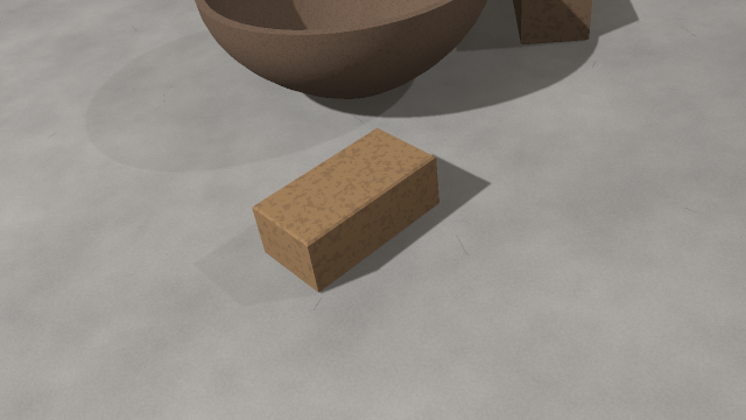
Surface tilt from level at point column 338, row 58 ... 74°
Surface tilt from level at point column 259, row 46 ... 82°
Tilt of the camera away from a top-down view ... 50°
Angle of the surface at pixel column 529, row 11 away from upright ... 0°
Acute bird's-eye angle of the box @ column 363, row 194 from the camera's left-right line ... 43°
